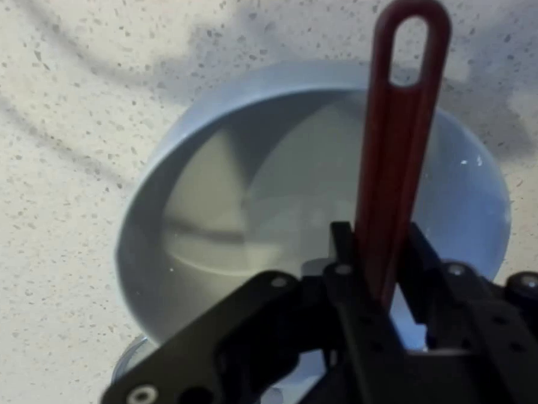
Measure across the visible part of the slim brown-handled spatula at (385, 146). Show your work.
Actual size ≈ 2.0 cm
Opposite edges: (363, 142), (425, 154)
Size in the image = sqrt((425 - 363)^2 + (154 - 142)^2) = 63 px
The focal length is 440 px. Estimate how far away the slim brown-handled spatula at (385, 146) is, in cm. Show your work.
Depth = focal length * actual size / size in the image = 440 * 2.0 / 63 = 14.0 cm
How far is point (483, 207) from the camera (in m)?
0.202
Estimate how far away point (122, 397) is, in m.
0.082
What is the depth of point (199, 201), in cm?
23.9
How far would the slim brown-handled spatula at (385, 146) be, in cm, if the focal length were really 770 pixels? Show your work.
Depth = focal length * actual size / size in the image = 770 * 2.0 / 63 = 24.4 cm
